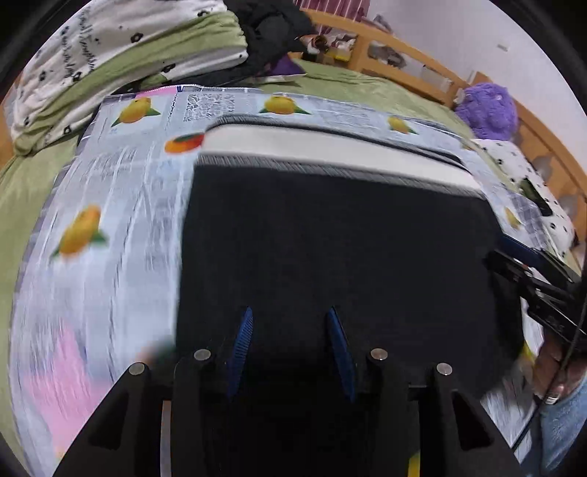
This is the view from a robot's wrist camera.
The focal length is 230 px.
Can you see whether the spot at pixel (410, 421) or the spot at pixel (210, 134) is farther from the camera?
A: the spot at pixel (410, 421)
B: the spot at pixel (210, 134)
B: the spot at pixel (210, 134)
Need depth of the spot at pixel (449, 185) from the camera.
A: 84 millimeters
B: 399 millimeters
C: 38 millimeters
D: 183 millimeters
D: 183 millimeters
Is it the spot at pixel (304, 121) or the spot at pixel (181, 301) that's closer to the camera?
A: the spot at pixel (181, 301)
B: the spot at pixel (304, 121)
A: the spot at pixel (181, 301)
